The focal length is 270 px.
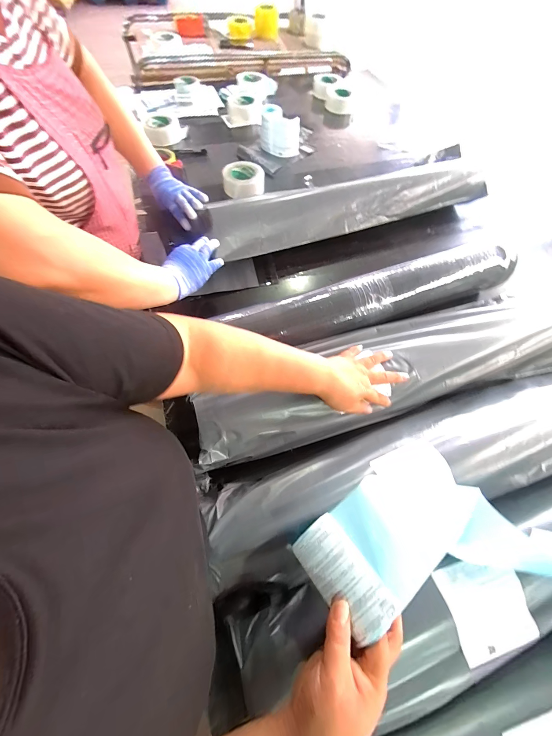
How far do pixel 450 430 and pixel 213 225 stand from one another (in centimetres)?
63.6

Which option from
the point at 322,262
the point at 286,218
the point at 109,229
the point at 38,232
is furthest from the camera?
the point at 322,262

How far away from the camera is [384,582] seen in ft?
0.861

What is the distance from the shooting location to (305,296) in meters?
0.547

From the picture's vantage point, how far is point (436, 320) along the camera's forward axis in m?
0.557

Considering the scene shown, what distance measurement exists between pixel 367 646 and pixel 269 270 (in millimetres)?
691

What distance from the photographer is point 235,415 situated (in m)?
0.424

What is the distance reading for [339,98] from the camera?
3.651ft

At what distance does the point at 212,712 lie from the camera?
365 millimetres

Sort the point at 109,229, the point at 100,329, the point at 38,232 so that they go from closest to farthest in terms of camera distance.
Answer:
the point at 100,329
the point at 38,232
the point at 109,229

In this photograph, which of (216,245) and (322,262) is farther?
(322,262)

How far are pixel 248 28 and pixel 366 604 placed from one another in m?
2.145

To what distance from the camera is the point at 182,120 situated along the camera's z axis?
3.437ft

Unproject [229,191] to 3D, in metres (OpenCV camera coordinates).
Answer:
(-0.146, -0.550, 0.836)

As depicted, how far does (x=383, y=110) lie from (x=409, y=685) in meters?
1.778

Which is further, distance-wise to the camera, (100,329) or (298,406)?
(298,406)

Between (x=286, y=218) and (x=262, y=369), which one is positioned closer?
(x=262, y=369)

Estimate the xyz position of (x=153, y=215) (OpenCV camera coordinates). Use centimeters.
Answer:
(-38.1, -47.3, 83.3)

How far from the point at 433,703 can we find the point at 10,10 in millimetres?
1073

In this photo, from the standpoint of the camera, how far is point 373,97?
1.177 m

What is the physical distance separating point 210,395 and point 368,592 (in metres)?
0.321

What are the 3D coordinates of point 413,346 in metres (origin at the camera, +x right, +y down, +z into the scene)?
(0.258, -0.041, 0.505)

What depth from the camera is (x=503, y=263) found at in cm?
63.8
